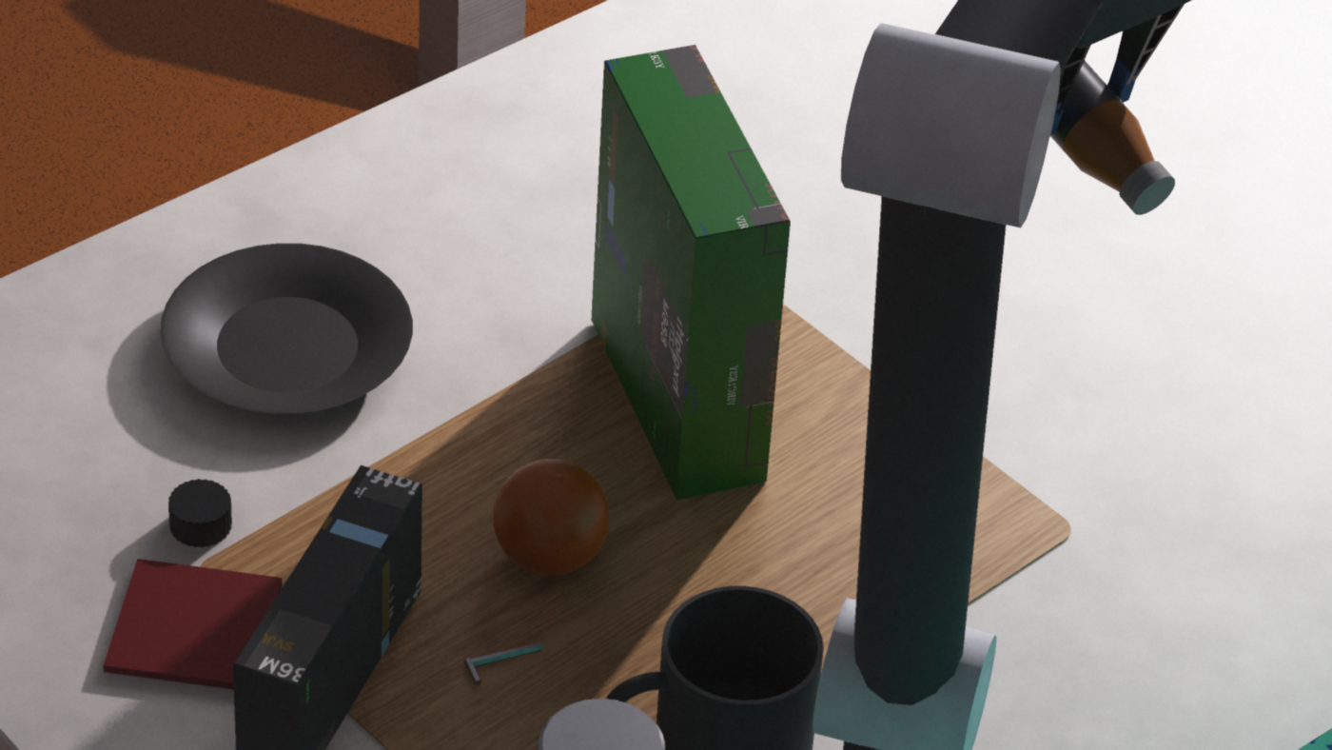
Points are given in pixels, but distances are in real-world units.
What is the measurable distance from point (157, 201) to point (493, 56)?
1.15 meters

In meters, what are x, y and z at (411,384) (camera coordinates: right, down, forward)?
(-0.153, 0.005, 2.500)

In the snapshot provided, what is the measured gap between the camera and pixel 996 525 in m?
2.43

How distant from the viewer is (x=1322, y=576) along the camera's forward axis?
95.26 inches

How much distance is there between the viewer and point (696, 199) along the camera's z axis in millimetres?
2319

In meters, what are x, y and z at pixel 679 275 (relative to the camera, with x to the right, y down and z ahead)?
(0.008, -0.056, 2.339)

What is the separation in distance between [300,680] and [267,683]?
1.9 centimetres

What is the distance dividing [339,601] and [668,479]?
0.903 feet

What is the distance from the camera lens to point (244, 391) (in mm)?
2474

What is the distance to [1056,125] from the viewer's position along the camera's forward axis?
2.35 meters

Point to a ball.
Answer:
(551, 517)

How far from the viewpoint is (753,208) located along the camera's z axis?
231.5cm

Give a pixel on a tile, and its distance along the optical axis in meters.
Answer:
[187,622], 2.339 meters

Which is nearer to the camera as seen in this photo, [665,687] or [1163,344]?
[665,687]

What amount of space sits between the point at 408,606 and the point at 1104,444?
44.0 centimetres

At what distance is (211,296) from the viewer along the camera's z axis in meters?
2.53

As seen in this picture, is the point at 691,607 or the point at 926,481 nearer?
the point at 926,481

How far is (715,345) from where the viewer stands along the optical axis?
2.36 metres

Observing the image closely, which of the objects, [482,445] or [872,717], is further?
[482,445]
